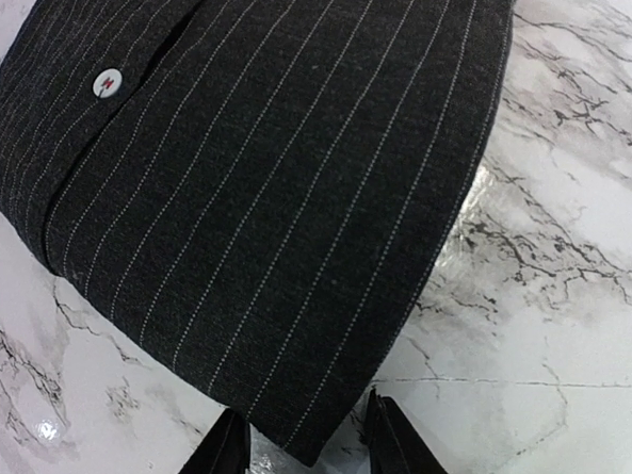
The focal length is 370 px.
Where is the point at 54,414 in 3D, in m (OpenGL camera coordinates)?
(-0.113, -0.078, -0.118)

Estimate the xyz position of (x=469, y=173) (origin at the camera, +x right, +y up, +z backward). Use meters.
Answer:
(0.042, 0.017, -0.093)

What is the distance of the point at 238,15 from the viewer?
4.26 inches

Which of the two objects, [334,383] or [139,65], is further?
[139,65]

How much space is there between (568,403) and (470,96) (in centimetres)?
9.6

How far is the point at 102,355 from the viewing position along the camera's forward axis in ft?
0.386

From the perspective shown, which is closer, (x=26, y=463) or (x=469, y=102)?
(x=469, y=102)

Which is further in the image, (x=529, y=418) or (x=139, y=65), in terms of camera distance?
(x=139, y=65)

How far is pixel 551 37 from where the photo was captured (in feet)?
0.343

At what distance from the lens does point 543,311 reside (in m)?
0.092

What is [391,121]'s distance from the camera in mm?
96

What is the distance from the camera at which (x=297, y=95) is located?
0.101m

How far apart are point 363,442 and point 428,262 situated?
0.055m

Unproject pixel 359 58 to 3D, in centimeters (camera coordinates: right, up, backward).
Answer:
(1.3, 5.3, -10.0)

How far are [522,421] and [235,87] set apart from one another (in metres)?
0.132

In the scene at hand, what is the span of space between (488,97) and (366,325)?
0.074 metres

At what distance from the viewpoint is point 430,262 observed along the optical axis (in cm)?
9.1

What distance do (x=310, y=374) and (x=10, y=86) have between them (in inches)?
7.63

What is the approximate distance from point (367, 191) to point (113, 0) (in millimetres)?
136

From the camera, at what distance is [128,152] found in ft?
0.342

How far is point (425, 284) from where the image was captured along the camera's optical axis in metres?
0.101
